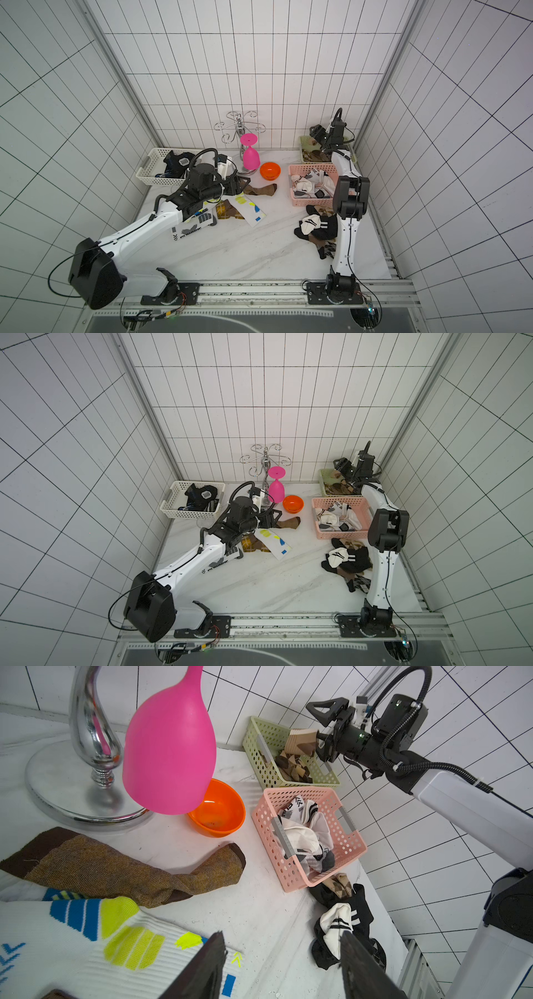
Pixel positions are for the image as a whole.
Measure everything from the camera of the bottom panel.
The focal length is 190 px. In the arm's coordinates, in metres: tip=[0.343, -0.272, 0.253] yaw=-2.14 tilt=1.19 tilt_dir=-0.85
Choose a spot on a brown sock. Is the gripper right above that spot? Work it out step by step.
Brown sock: pixel (116, 865)
Going straight down, the gripper lands at: (176, 964)
Error right in the image ~ -0.104 m
Error up in the image ~ 0.090 m
Image right, in the arm's axes = (cos(yaw), sin(yaw)) = (cos(-2.14), sin(-2.14)) = (-0.539, -0.842)
Image up, in the arm's axes = (-sin(yaw), cos(yaw)) = (0.842, -0.539)
Move = error right * image right + error up * image up = -0.104 * (-0.539, -0.842) + 0.090 * (0.842, -0.539) = (0.132, 0.039) m
Goal = tip + move = (0.343, -0.272) + (0.132, 0.039) = (0.475, -0.233) m
Distance to move = sqrt(0.132**2 + 0.039**2) = 0.138 m
Lined up (within 0.02 m)? 0.138 >= 0.02, so no
